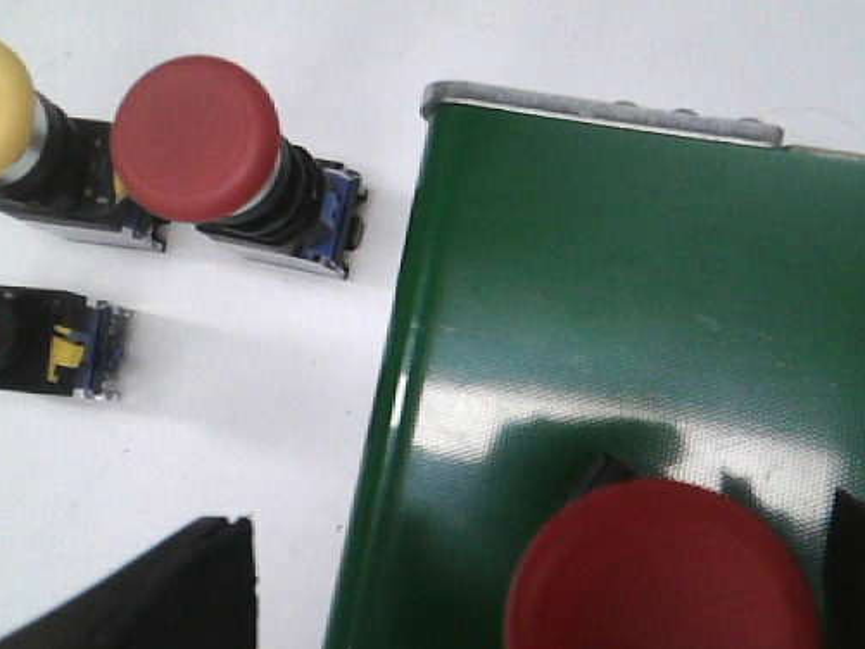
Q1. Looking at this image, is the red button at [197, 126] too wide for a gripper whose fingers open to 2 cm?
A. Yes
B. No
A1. A. Yes

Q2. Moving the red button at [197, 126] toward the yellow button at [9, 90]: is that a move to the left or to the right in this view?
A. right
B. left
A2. B. left

